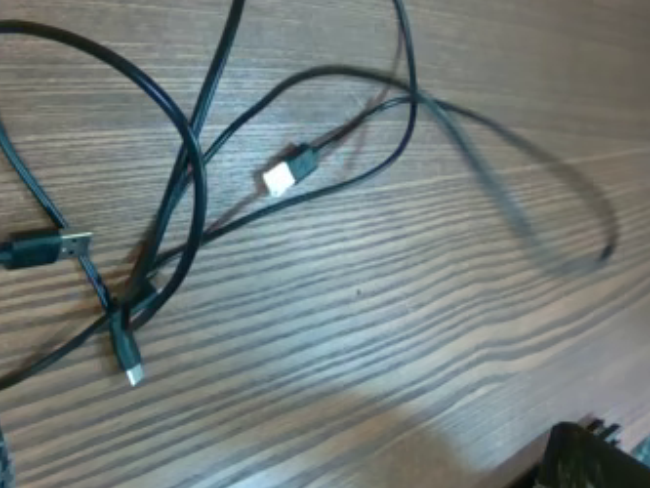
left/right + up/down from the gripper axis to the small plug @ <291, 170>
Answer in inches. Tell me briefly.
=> You'd move 0.2 in to the right and 1.4 in down.
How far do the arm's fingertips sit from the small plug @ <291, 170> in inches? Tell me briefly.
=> Distance is 8.3 in.
